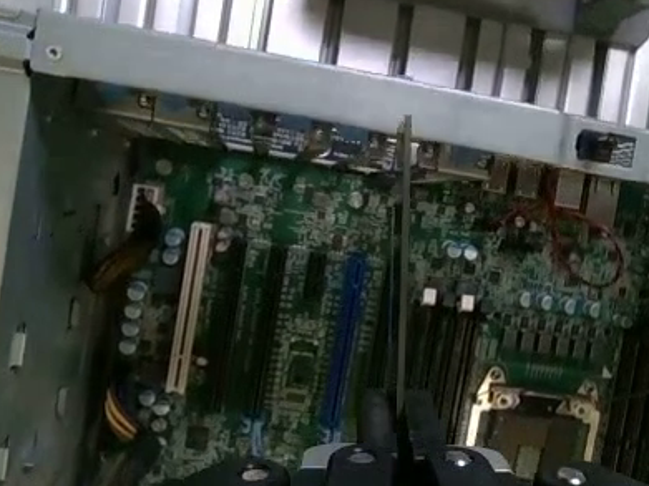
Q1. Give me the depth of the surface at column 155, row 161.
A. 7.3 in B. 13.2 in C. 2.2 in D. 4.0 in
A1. B. 13.2 in

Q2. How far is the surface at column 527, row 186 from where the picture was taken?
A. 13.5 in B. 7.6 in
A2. A. 13.5 in

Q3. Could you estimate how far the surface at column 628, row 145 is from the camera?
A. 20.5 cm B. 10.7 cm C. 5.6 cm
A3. A. 20.5 cm

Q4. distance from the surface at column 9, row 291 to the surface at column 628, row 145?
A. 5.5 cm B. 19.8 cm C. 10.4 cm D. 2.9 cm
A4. B. 19.8 cm

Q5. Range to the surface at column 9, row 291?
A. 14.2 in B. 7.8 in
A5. B. 7.8 in

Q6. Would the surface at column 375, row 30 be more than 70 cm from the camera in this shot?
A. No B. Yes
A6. A. No

